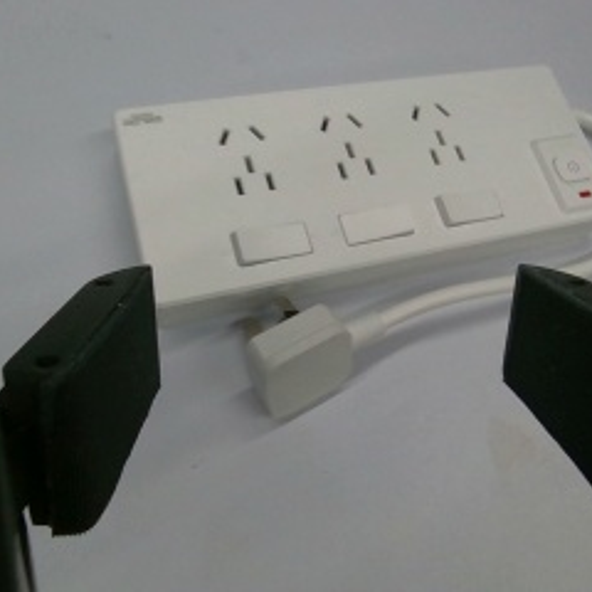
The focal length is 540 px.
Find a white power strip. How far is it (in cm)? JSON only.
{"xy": [356, 186], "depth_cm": 21.8}
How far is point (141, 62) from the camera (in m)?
0.25
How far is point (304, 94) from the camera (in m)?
0.23
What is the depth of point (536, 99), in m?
0.26
